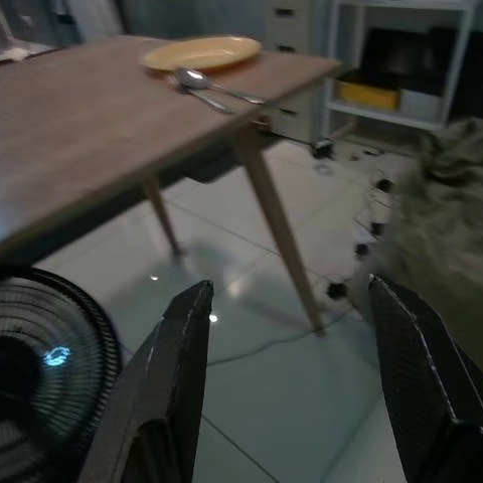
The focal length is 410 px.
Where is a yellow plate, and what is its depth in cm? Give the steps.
Pixel: (207, 52)
Edge pixels: (144, 57), (260, 50)
Size in the image = √((260 − 144)² + (57 − 50)²) = 116 px
True size ≈ 22.0 cm
Depth = focal length × true size ÷ size in the image = 410 × 22.0 ÷ 116 = 77.8 cm
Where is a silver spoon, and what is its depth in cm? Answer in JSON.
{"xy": [189, 77], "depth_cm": 61.4}
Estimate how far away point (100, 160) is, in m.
0.455
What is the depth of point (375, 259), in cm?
94.8
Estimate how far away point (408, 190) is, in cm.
88.1
